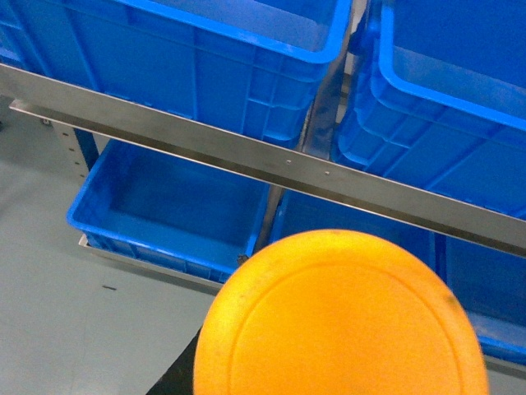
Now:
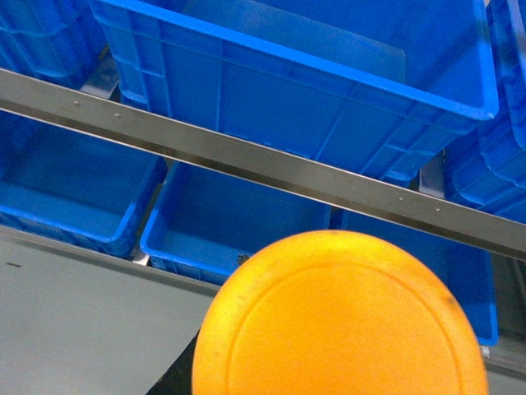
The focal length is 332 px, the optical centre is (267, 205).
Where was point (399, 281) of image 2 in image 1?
moved
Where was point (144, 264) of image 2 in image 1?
hidden
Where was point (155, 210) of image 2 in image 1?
hidden
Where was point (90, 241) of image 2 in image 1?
[211, 272]
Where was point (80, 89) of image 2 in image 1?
[292, 146]
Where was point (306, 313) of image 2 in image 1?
moved
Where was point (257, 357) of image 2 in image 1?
moved
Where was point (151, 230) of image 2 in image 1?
hidden
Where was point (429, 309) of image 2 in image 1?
moved
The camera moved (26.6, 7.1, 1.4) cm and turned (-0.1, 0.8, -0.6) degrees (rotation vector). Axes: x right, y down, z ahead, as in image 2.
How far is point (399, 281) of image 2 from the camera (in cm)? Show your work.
Same point in image 1: it moved, so can't triangulate
Depth ≈ 9.1 cm
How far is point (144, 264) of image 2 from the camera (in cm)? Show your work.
Same point in image 1: hidden, so can't triangulate
Depth ≈ 84.9 cm
